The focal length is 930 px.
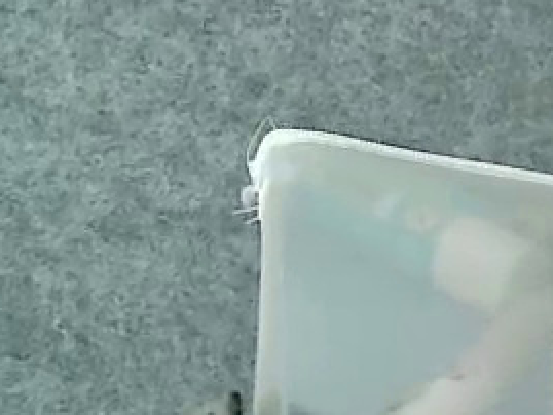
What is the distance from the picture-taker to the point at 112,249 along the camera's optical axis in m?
0.27

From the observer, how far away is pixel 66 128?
0.28 m

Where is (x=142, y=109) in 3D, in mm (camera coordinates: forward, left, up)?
(280, 39, 28)

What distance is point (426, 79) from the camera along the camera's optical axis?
0.28 m

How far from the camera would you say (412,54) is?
0.929 ft

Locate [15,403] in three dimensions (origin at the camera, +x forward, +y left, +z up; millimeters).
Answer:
(257, 72, -54)

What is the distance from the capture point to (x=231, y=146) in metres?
0.28

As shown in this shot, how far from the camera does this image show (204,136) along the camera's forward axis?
0.28 meters

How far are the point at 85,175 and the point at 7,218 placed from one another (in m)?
0.03

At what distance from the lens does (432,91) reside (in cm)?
27.9

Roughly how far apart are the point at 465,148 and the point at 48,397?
139mm

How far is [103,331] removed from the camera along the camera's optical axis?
0.26 m

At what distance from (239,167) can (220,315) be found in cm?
4.4

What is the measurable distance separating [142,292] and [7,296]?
37 mm

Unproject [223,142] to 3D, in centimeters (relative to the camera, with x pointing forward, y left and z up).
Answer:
(27.7, 1.5, 1.9)

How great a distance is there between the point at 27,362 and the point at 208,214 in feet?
0.21

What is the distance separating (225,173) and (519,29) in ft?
0.33

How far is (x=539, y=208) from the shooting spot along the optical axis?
0.26m
